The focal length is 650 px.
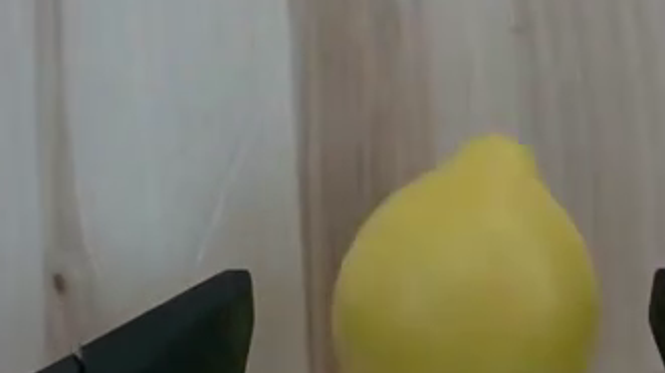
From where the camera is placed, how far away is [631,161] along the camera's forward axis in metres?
0.134

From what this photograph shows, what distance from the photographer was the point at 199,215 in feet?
0.412

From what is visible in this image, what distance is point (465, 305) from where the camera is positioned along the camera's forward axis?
9.7cm

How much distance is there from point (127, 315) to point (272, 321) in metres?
0.026

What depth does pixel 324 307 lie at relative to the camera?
12.6cm

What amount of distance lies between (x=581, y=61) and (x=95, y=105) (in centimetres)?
9.8

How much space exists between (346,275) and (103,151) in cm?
5.2

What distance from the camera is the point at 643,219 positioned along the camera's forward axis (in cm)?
13.3

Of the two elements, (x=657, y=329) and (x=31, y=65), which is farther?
(x=31, y=65)

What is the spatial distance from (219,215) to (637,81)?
0.303 ft

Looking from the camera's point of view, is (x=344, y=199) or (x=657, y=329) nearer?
(x=657, y=329)

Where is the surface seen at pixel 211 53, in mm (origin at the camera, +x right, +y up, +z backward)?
(-23, 26, -128)

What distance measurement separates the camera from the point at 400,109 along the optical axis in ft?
0.428

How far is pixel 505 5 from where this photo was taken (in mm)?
134

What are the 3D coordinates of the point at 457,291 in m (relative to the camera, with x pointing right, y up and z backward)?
(0.019, -0.016, -0.098)

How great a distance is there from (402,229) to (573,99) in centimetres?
5.5

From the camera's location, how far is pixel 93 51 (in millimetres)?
126

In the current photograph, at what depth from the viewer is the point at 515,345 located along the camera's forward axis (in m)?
0.096

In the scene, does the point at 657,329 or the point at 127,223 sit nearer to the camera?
the point at 657,329

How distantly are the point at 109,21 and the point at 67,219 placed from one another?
0.124 feet

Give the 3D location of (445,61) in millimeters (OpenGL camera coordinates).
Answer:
(23, 26, -132)
